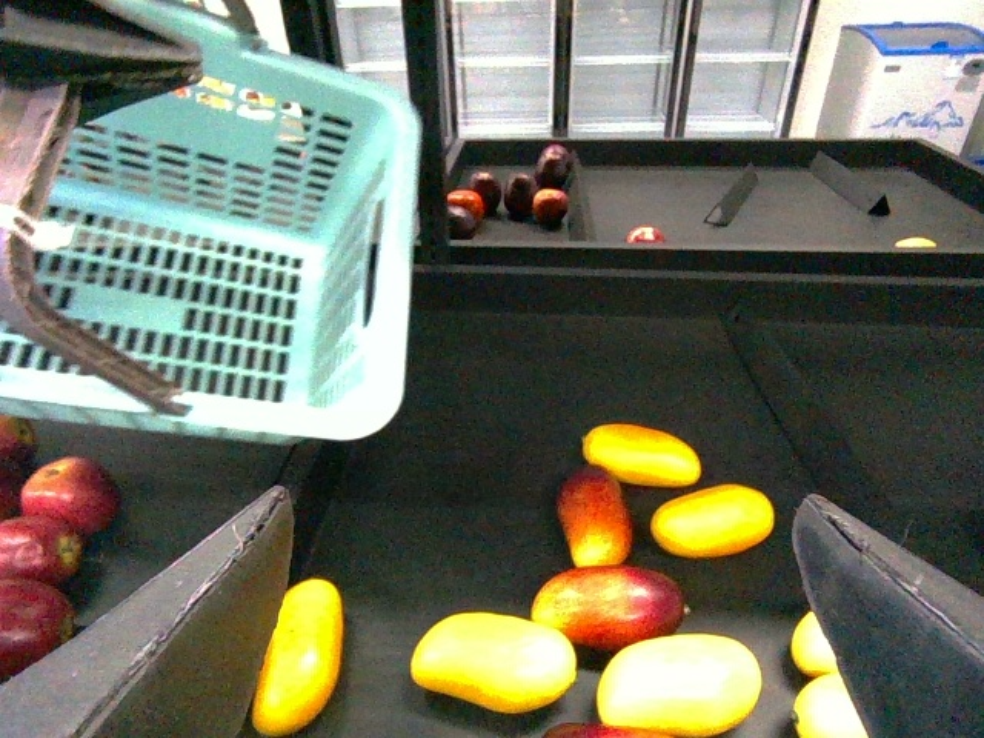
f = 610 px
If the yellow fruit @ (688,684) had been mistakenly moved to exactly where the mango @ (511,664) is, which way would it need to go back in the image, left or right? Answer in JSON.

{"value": "right"}

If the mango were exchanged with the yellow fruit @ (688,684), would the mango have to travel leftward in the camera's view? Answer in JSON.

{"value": "no"}

